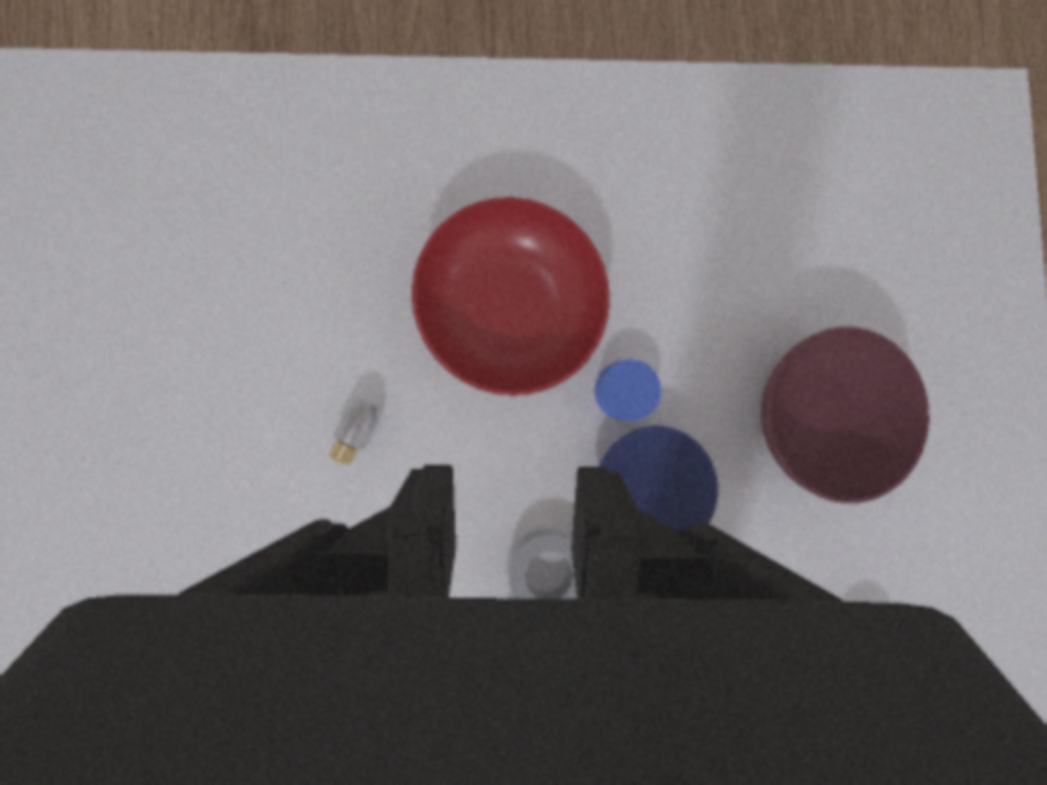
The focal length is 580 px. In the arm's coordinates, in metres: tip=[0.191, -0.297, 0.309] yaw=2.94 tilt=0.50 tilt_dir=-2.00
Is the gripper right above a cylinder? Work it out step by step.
Cylinder: at (628, 391)
Spot straight below the gripper: (468, 442)
Offset right in the picture ≈ 0.107 m
Offset up in the picture ≈ 0.036 m
Picture right, in the arm's axes = (cos(yaw), sin(yaw)) = (cos(2.94), sin(2.94)) = (-0.980, 0.200)
Picture up, in the arm's axes = (-sin(yaw), cos(yaw)) = (-0.200, -0.980)
Move = offset right * picture right + offset up * picture up = 0.107 * (-0.980, 0.200) + 0.036 * (-0.200, -0.980) = (-0.112, -0.014) m
Goal = tip + move = (0.191, -0.297) + (-0.112, -0.014) = (0.079, -0.311) m
Distance to move = sqrt((-0.112)^2 + (-0.014)^2) = 0.113 m
Lined up (within 0.02 m)? 0.113 >= 0.02, so no
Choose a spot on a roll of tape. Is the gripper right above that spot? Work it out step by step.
Roll of tape: at (528, 550)
Spot straight below the gripper: (468, 442)
Offset right in the picture ≈ 0.041 m
Offset up in the picture ≈ -0.069 m
Picture right, in the arm's axes = (cos(yaw), sin(yaw)) = (cos(2.94), sin(2.94)) = (-0.980, 0.200)
Picture up, in the arm's axes = (-sin(yaw), cos(yaw)) = (-0.200, -0.980)
Move = offset right * picture right + offset up * picture up = 0.041 * (-0.980, 0.200) + (-0.069) * (-0.200, -0.980) = (-0.026, 0.076) m
Goal = tip + move = (0.191, -0.297) + (-0.026, 0.076) = (0.165, -0.221) m
Distance to move = sqrt((-0.026)^2 + 0.076^2) = 0.080 m
Lined up (within 0.02 m)? 0.080 >= 0.02, so no
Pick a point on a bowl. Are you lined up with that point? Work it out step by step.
Bowl: at (510, 295)
Spot straight below the gripper: (468, 442)
Offset right in the picture ≈ 0.027 m
Offset up in the picture ≈ 0.102 m
Picture right, in the arm's axes = (cos(yaw), sin(yaw)) = (cos(2.94), sin(2.94)) = (-0.980, 0.200)
Picture up, in the arm's axes = (-sin(yaw), cos(yaw)) = (-0.200, -0.980)
Move = offset right * picture right + offset up * picture up = 0.027 * (-0.980, 0.200) + 0.102 * (-0.200, -0.980) = (-0.047, -0.095) m
Goal = tip + move = (0.191, -0.297) + (-0.047, -0.095) = (0.144, -0.392) m
Distance to move = sqrt((-0.047)^2 + (-0.095)^2) = 0.106 m
Lined up (within 0.02 m)? 0.106 >= 0.02, so no
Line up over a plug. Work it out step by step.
Plug: at (354, 432)
Spot straight below the gripper: (468, 442)
Offset right in the picture ≈ -0.072 m
Offset up in the picture ≈ 0.008 m
Picture right, in the arm's axes = (cos(yaw), sin(yaw)) = (cos(2.94), sin(2.94)) = (-0.980, 0.200)
Picture up, in the arm's axes = (-sin(yaw), cos(yaw)) = (-0.200, -0.980)
Move = offset right * picture right + offset up * picture up = -0.072 * (-0.980, 0.200) + 0.008 * (-0.200, -0.980) = (0.069, -0.022) m
Goal = tip + move = (0.191, -0.297) + (0.069, -0.022) = (0.260, -0.319) m
Distance to move = sqrt(0.069^2 + (-0.022)^2) = 0.072 m
Lined up before moving (within 0.02 m)? 0.072 >= 0.02, so no
